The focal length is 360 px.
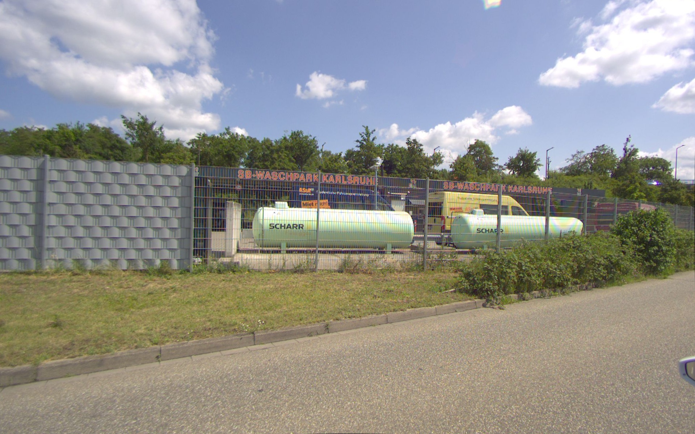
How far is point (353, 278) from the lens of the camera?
6.92 meters

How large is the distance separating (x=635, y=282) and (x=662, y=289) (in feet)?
2.67

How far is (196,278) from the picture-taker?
6.49 metres

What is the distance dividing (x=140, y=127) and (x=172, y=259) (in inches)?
2091

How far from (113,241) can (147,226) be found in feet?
2.13

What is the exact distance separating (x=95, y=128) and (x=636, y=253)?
89.1 meters

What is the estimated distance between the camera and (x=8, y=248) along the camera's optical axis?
6.47m

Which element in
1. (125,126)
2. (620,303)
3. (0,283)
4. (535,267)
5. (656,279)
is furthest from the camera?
(125,126)

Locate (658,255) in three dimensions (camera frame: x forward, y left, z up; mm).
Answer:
(11201, -9708, -1071)

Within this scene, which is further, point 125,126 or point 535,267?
point 125,126

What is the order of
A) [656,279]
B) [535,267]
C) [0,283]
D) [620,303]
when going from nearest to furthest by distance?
[0,283]
[620,303]
[535,267]
[656,279]

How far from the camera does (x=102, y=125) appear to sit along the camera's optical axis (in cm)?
7478

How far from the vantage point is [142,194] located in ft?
22.8

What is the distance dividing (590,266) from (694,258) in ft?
27.0

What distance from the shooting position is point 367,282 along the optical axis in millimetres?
6697

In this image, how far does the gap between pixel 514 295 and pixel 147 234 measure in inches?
286

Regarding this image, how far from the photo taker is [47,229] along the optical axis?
6.60 m

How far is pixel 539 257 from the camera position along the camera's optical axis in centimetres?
788

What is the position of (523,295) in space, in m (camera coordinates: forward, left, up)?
(7.11, -3.45, -1.45)

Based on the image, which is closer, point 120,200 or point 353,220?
point 120,200

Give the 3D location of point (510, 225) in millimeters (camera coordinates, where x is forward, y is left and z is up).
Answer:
(12900, -5809, -220)

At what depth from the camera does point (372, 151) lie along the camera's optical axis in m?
56.5

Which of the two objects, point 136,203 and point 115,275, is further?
point 136,203
